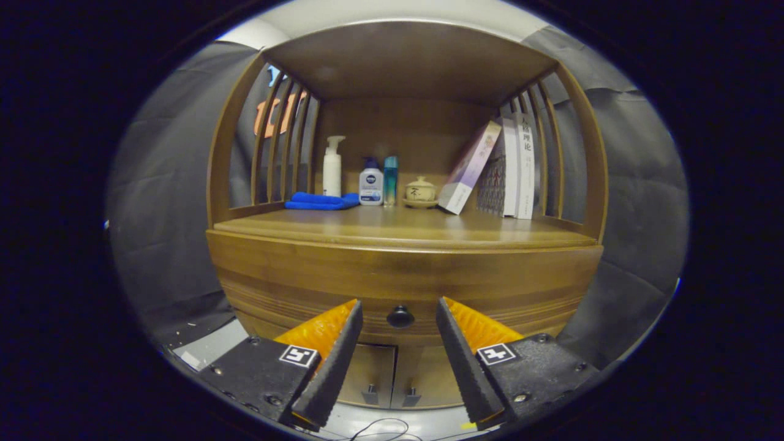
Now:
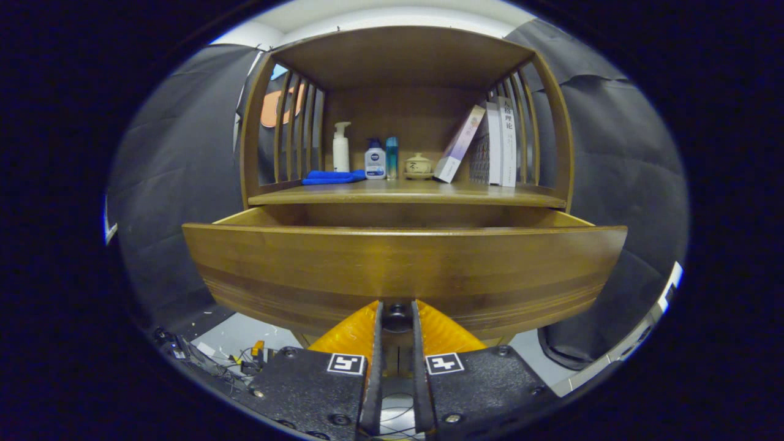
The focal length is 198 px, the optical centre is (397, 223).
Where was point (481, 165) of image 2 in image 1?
[493, 192]
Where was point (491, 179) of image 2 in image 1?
[506, 210]
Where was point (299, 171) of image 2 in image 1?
[283, 191]
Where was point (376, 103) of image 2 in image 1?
[376, 116]
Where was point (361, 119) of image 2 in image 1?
[358, 134]
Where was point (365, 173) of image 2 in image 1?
[359, 198]
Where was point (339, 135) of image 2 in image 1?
[332, 151]
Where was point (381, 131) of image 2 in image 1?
[379, 149]
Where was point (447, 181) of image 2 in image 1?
[455, 213]
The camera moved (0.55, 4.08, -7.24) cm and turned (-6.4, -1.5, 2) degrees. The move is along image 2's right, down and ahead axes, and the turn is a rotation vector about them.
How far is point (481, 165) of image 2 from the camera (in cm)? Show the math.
Match in image 1: (493, 192)
Lens distortion: too large to triangulate
Depth by eye ≈ 45.7 cm
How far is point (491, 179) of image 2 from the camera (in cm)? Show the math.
Match in image 1: (506, 210)
Lens distortion: too large to triangulate
Depth by eye ≈ 41.3 cm
